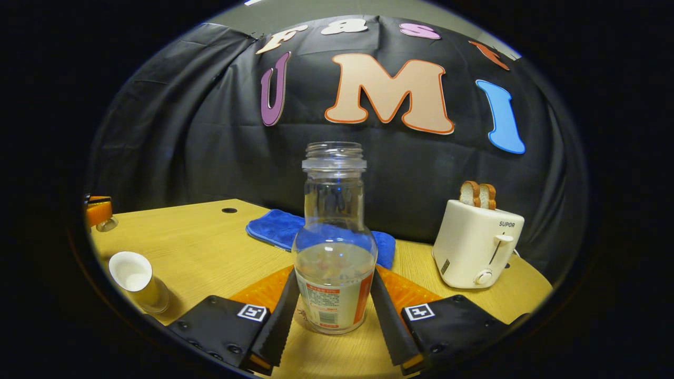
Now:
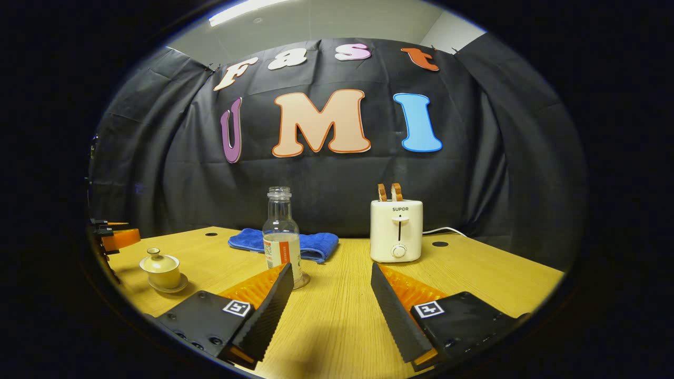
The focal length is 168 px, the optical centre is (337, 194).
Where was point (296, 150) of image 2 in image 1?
[357, 117]
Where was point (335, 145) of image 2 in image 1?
[410, 118]
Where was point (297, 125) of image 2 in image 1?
[361, 87]
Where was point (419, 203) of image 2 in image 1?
[521, 219]
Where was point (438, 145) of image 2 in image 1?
[522, 148]
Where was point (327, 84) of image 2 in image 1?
[397, 53]
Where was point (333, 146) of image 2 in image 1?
[408, 120]
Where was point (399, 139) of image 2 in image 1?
[485, 129]
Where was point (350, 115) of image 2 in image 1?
[430, 88]
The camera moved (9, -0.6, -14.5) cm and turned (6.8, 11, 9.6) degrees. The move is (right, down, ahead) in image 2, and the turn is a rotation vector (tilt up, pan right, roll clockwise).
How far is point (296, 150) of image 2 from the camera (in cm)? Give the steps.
In image 1: (357, 117)
Lens distortion: too large to triangulate
Estimated depth ≈ 60.2 cm
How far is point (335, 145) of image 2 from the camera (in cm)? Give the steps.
In image 1: (410, 118)
Lens distortion: too large to triangulate
Estimated depth ≈ 57.9 cm
